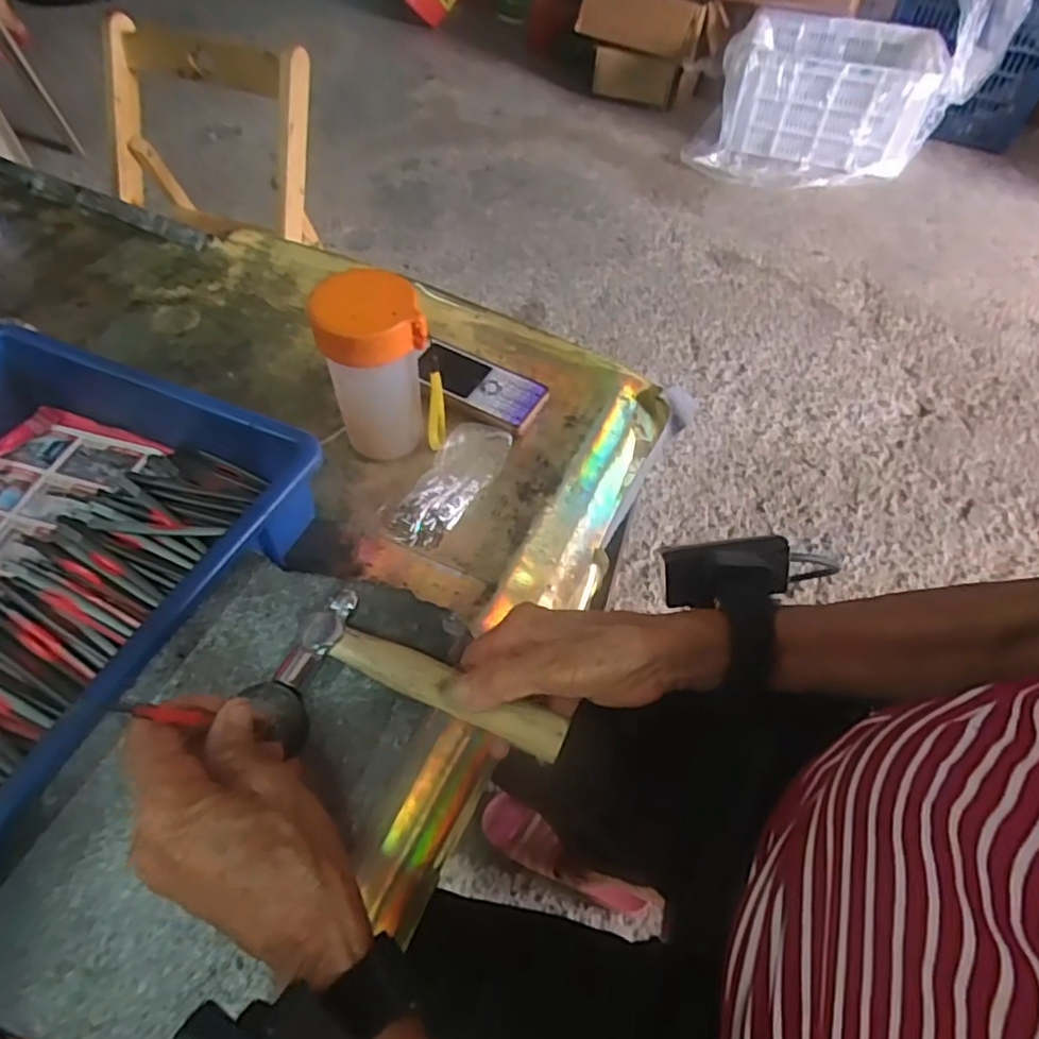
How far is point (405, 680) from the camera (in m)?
0.34
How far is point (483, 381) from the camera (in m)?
0.56
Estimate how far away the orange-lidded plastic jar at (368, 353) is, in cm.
48.1
